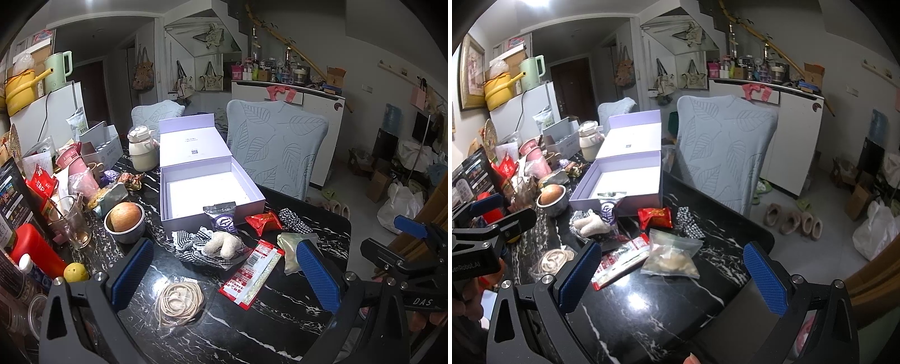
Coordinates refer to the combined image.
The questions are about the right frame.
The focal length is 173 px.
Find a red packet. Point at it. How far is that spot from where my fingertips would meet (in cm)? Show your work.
Where the fingertips would meet: at (674, 238), depth ~ 12.9 cm
Red packet: at (655, 217), depth ~ 34.1 cm
Ahead = object depth - fingertip depth = 34.1 - 12.9 = 21.2 cm
Right of the fingertips ~ -3.6 cm
Down from the fingertips ~ 1.6 cm
Straight-line distance = sqrt(ahead**2 + right**2 + down**2) = sqrt(21.2**2 + (-3.6)**2 + 1.6**2) = 21.6 cm
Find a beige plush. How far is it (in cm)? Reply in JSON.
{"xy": [592, 225], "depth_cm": 27.3}
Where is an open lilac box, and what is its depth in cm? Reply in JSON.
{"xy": [620, 182], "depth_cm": 50.4}
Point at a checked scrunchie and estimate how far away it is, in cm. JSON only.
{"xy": [688, 222], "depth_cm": 32.8}
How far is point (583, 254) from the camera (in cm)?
8.7
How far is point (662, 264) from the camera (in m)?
0.252
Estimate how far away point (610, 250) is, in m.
0.311
